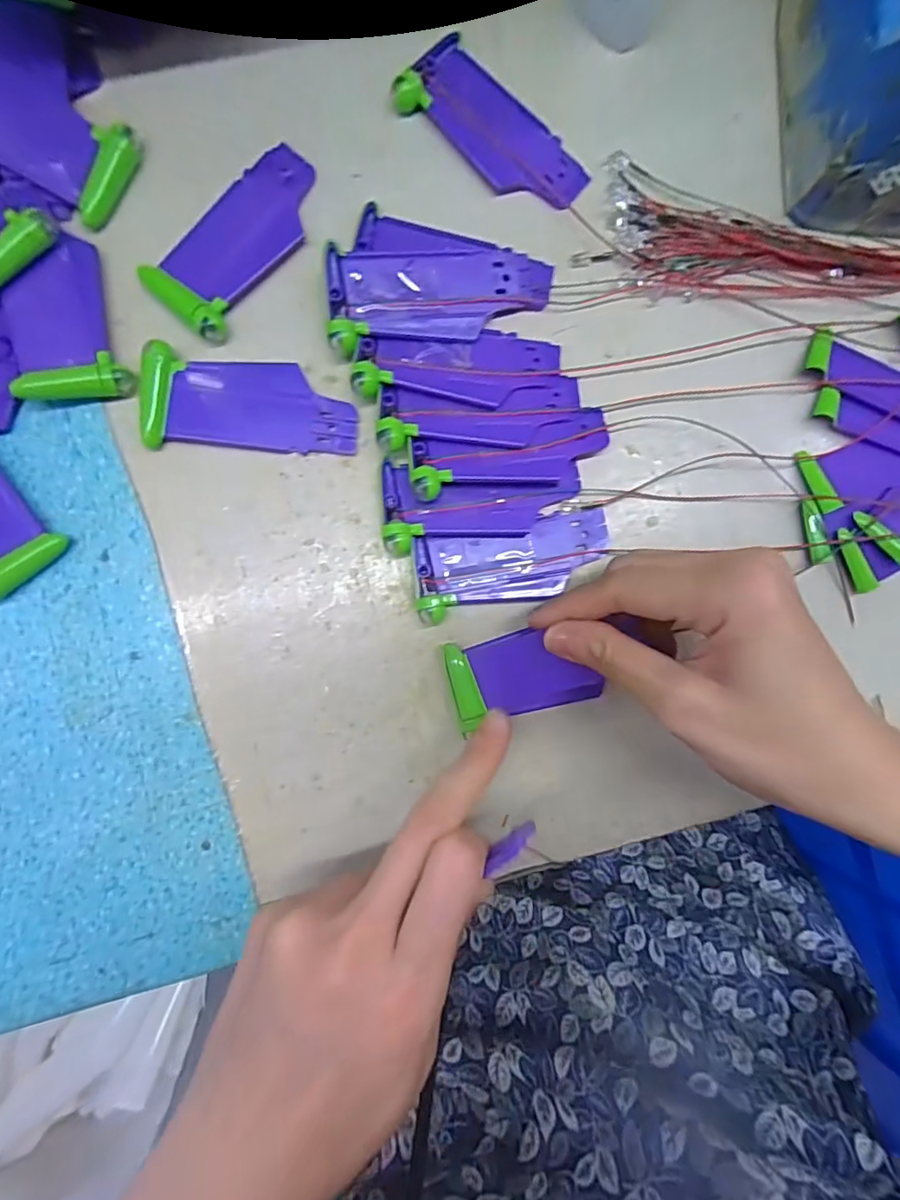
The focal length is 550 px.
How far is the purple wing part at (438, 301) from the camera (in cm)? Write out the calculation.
Edges: (327, 296), (548, 303)
Actual size ≈ 9.8 cm
Size in the image = √((548 - 327)² + (303 - 296)²) = 221 px
Distance = focal length × actual size / size in the image = 550 × 9.8 / 221 = 24.4 cm
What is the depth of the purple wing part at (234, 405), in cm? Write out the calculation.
Edges: (138, 399), (356, 409)
Actual size ≈ 9.5 cm
Size in the image = √((356 - 138)² + (409 - 399)²) = 218 px
Distance = focal length × actual size / size in the image = 550 × 9.5 / 218 = 24.0 cm
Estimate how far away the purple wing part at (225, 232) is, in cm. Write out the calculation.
Edges: (308, 163), (171, 314)
Actual size ≈ 8.9 cm
Size in the image = √((308 - 171)² + (314 - 163)²) = 204 px
Distance = focal length × actual size / size in the image = 550 × 8.9 / 204 = 24.0 cm
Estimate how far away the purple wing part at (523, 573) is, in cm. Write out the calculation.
Edges: (417, 584), (608, 548)
Actual size ≈ 8.8 cm
Size in the image = √((608 - 417)² + (584 - 548)²) = 194 px
Distance = focal length × actual size / size in the image = 550 × 8.8 / 194 = 24.9 cm
